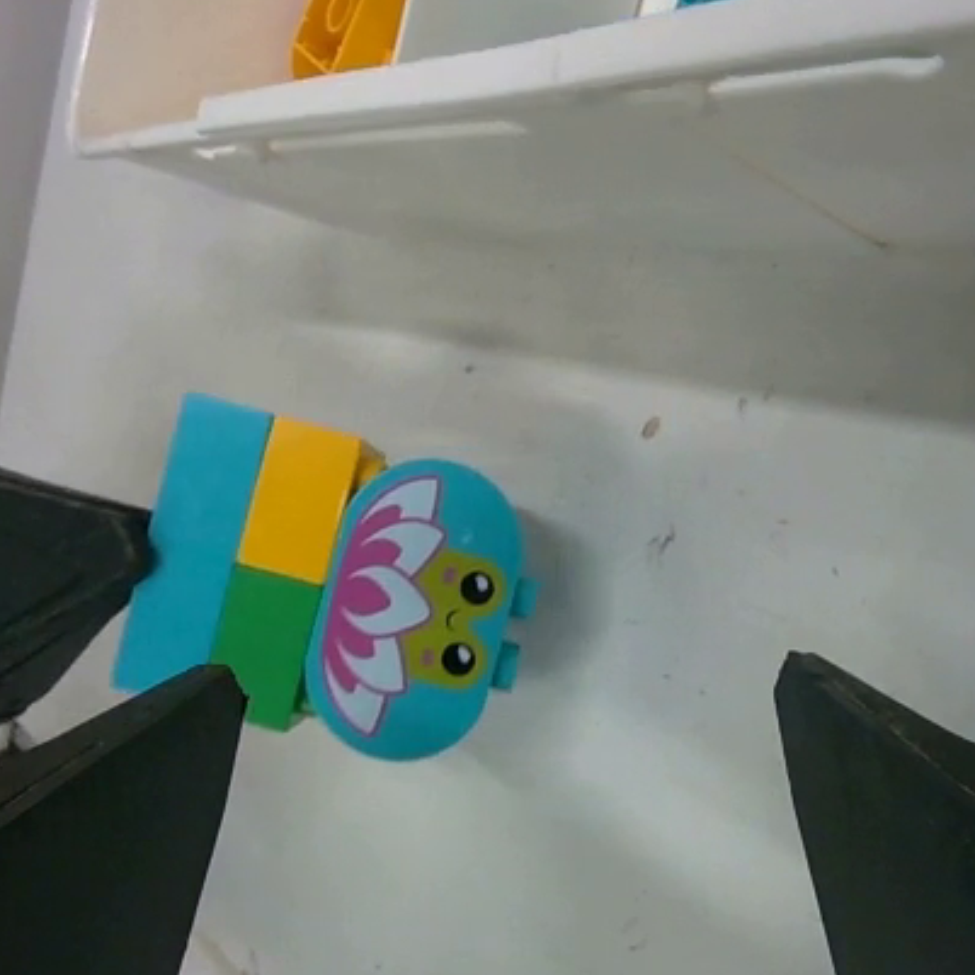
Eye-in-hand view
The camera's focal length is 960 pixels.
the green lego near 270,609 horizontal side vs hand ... Left
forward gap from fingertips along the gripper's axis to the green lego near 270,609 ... 3.8 cm
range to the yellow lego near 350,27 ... 24.7 cm
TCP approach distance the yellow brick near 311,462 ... 6.4 cm
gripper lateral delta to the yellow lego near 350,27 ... Left: 4.3 cm
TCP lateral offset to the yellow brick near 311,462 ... Left: 4.3 cm
